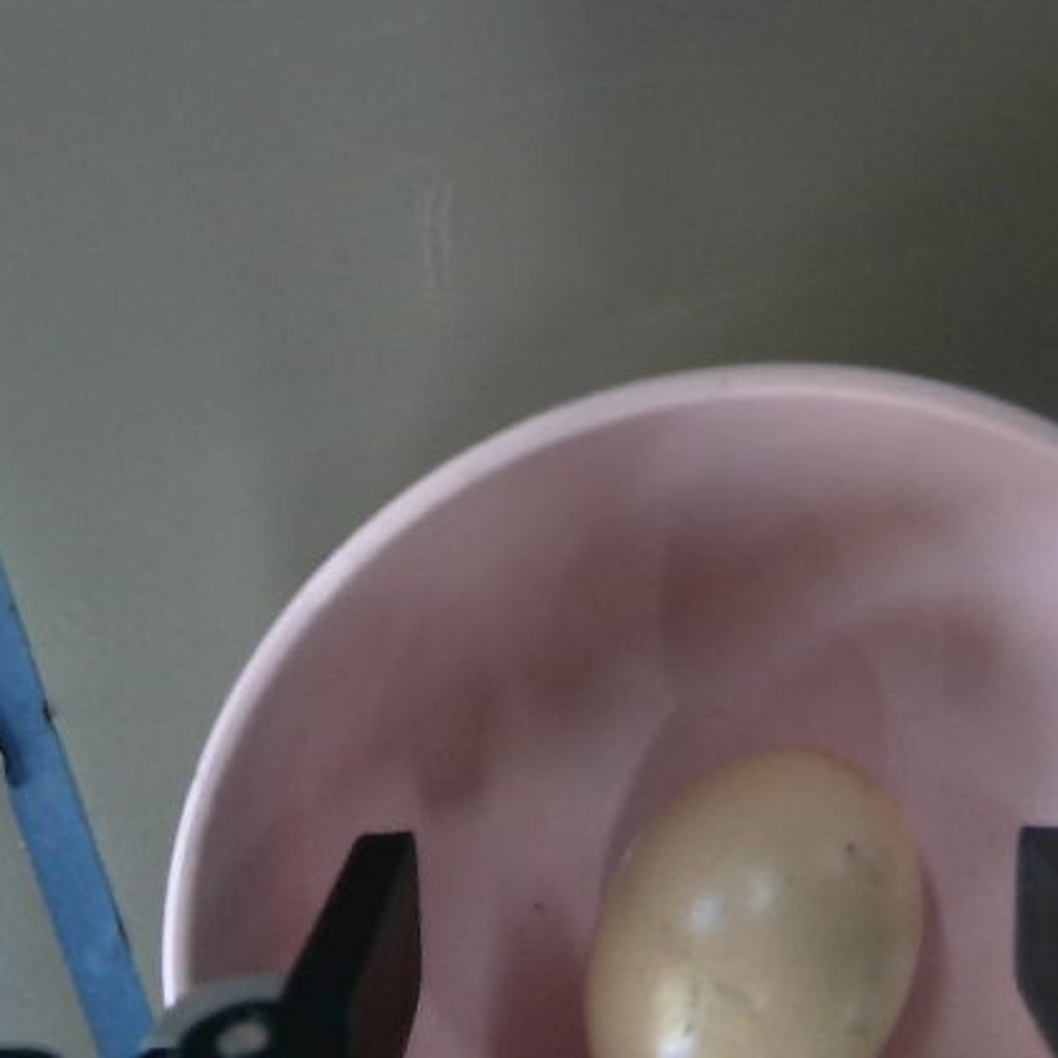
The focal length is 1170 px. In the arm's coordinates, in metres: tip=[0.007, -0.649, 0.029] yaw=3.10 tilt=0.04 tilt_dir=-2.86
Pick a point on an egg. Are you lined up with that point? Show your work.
Egg: pixel (763, 907)
Where the gripper would land: (712, 874)
Offset right in the image ≈ 0.005 m
Offset up in the image ≈ -0.001 m
Image right, in the arm's axes = (cos(yaw), sin(yaw)) = (cos(3.10), sin(3.10)) = (-0.999, 0.042)
Image up, in the arm's axes = (-sin(yaw), cos(yaw)) = (-0.042, -0.999)
Move = offset right · image right + offset up · image up = 0.005 · (-0.999, 0.042) + (-0.001) · (-0.042, -0.999) = (-0.005, 0.001) m
New position = tip + move = (0.007, -0.649) + (-0.005, 0.001) = (0.002, -0.648) m
Distance to move = √((-0.005)² + 0.001²) = 0.005 m
Lined up (within 0.02 m)? 0.005 < 0.02, so yes
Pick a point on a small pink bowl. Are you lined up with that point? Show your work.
Small pink bowl: pixel (441, 601)
Where the gripper would land: (712, 874)
Offset right in the image ≈ -0.035 m
Offset up in the image ≈ 0.041 m
Image right, in the arm's axes = (cos(yaw), sin(yaw)) = (cos(3.10), sin(3.10)) = (-0.999, 0.042)
Image up, in the arm's axes = (-sin(yaw), cos(yaw)) = (-0.042, -0.999)
Move = offset right · image right + offset up · image up = -0.035 · (-0.999, 0.042) + 0.041 · (-0.042, -0.999) = (0.033, -0.042) m
New position = tip + move = (0.007, -0.649) + (0.033, -0.042) = (0.040, -0.691) m
Distance to move = √(0.033² + (-0.042)²) = 0.053 m
Lined up (within 0.02 m)? 0.053 ≥ 0.02, so no
